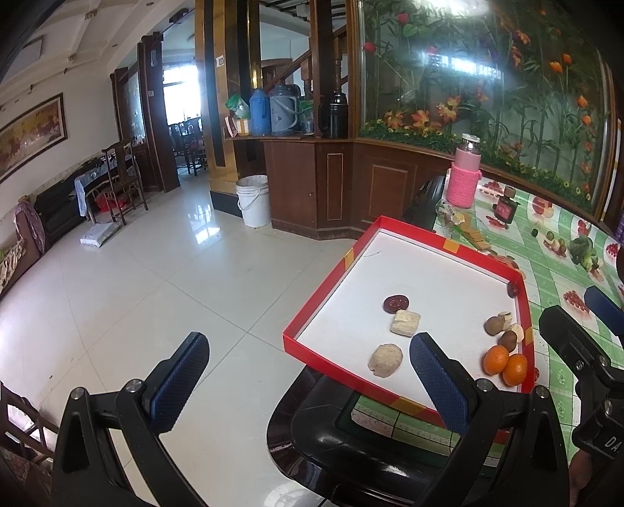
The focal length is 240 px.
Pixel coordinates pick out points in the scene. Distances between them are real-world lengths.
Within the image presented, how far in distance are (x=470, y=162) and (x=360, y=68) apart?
1149mm

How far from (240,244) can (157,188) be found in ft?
7.927

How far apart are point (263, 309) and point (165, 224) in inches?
63.84

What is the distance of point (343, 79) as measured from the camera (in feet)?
4.171

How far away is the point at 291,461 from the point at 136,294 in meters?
1.668

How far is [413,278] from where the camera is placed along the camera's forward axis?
29.4 centimetres

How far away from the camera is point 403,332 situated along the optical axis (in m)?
0.219

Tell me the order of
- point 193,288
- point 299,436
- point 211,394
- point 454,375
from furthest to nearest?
point 193,288
point 211,394
point 299,436
point 454,375

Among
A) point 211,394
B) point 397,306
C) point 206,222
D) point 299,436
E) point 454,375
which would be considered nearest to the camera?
point 454,375

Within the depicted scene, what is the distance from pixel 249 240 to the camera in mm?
1798

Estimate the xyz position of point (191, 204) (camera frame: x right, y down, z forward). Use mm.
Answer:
(-1359, -687, 2465)

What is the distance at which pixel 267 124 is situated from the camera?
1.427 m

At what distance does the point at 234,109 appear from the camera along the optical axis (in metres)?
1.469

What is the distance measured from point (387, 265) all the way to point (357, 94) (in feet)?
4.440

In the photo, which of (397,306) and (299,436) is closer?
(299,436)

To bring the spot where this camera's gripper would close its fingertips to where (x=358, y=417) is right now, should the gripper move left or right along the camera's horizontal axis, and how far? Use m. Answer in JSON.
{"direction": "right", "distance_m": 0.041}

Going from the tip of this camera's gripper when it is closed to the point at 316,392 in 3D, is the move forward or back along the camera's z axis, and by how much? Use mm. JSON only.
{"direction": "forward", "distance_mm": 65}

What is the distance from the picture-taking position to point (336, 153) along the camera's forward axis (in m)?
1.389

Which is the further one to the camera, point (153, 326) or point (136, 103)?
point (136, 103)

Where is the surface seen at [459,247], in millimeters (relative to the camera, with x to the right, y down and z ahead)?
(227, -25, 315)

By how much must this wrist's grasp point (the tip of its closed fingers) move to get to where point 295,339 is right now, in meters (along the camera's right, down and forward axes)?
(-0.014, 0.037, 0.092)

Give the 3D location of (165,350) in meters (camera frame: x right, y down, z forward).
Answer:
(-0.749, 0.446, 1.027)

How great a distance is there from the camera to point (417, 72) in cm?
94.7

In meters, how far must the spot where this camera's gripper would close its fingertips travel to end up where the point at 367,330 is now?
0.124

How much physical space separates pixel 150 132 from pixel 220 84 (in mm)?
1832

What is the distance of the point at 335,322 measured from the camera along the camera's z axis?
0.794 feet

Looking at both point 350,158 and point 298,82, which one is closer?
point 350,158
